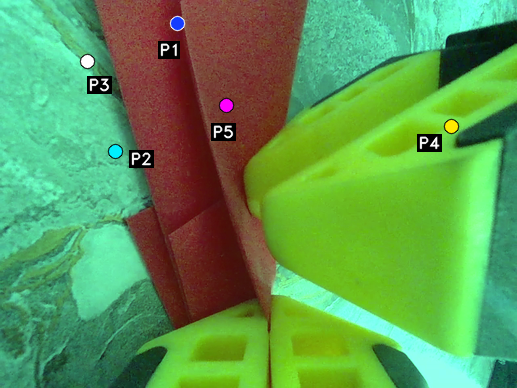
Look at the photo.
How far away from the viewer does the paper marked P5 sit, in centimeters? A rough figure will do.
That's 8 cm.

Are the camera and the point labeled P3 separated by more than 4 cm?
yes

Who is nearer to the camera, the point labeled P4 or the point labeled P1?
The point labeled P4 is closest.

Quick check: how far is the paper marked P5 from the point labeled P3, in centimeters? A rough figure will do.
Looks like 3 cm.

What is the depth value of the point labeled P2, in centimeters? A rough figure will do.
It's 7 cm away.

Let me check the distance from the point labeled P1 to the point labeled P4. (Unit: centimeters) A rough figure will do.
Approximately 6 cm.

